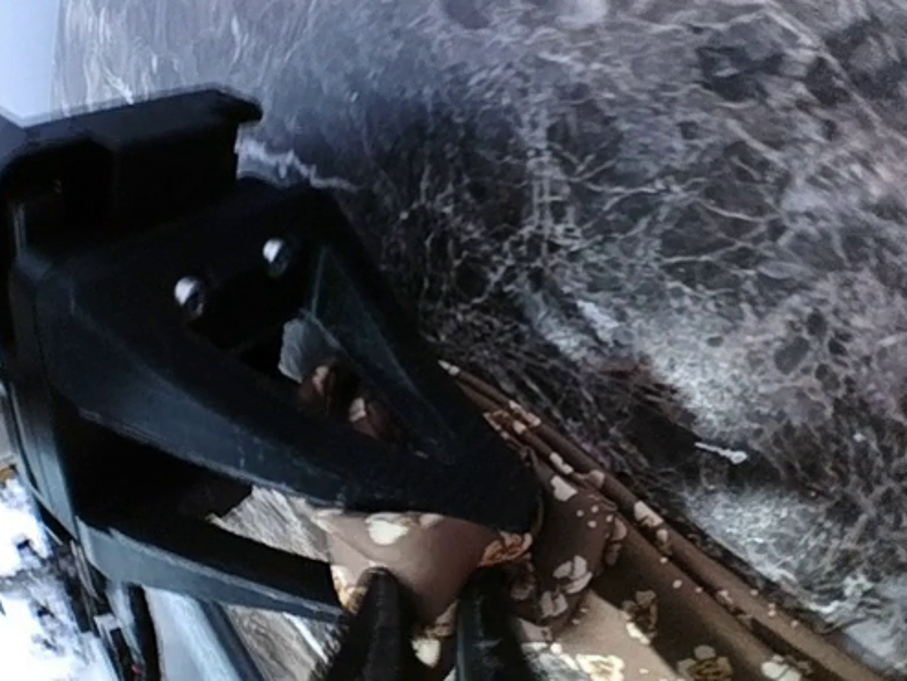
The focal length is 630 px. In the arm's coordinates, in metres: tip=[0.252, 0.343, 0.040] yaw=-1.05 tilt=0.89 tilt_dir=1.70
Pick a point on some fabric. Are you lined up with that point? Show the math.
Fabric: pixel (615, 590)
Going straight down, the gripper lands at: (541, 530)
Offset right in the image: about 0.022 m
Offset up in the image: about 0.000 m
Image right, in the arm's axes = (cos(yaw), sin(yaw)) = (cos(-1.05), sin(-1.05)) = (0.498, -0.867)
Image up, in the arm's axes = (-sin(yaw), cos(yaw)) = (0.867, 0.498)
Move = offset right * image right + offset up * image up = 0.022 * (0.498, -0.867) + 0.000 * (0.867, 0.498) = (0.011, -0.019) m
Goal = tip + move = (0.252, 0.343) + (0.011, -0.019) = (0.263, 0.324) m
Length of the move = sqrt(0.011^2 + (-0.019)^2) = 0.022 m
Lined up (within 0.02 m)? 0.022 >= 0.02, so no
